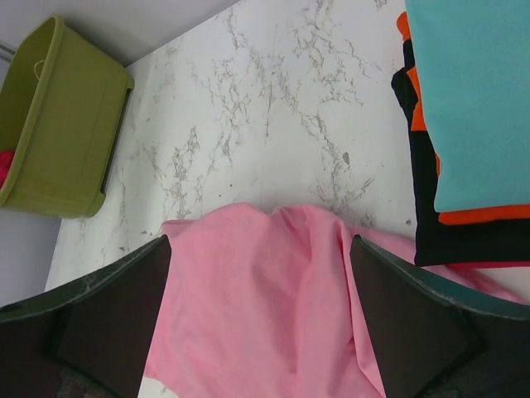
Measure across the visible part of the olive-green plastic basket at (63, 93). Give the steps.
Actual size ≈ 33.3 cm
Opposite edges: (35, 212), (80, 36)
Apparent size = √((80 − 35)² + (212 − 36)²) = 182 px
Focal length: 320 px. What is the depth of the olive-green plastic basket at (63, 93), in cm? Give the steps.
Depth = focal length × actual size / apparent size = 320 × 33.3 / 182 = 58.5 cm
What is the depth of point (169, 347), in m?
0.407
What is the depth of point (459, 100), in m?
0.211
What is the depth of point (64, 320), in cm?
7.1
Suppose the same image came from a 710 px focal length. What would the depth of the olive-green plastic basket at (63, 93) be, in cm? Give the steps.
Depth = focal length × actual size / apparent size = 710 × 33.3 / 182 = 129.9 cm
